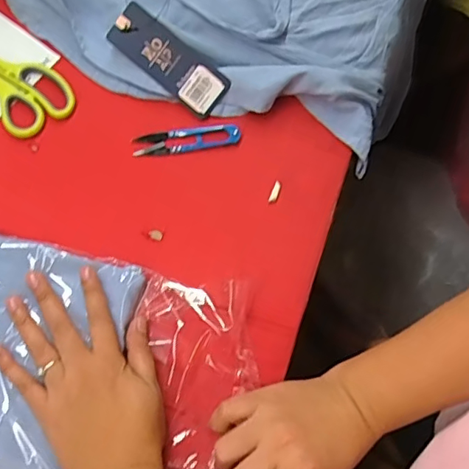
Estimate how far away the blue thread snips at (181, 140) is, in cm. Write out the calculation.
Edges: (133, 151), (241, 137)
Real size: about 10.6 cm
Size in the image = sqrt((241 - 133)^2 + (151 - 137)^2) = 109 px
Focal length: about 530 px
Depth = focal length * real size / size in the image = 530 * 10.6 / 109 = 51.5 cm
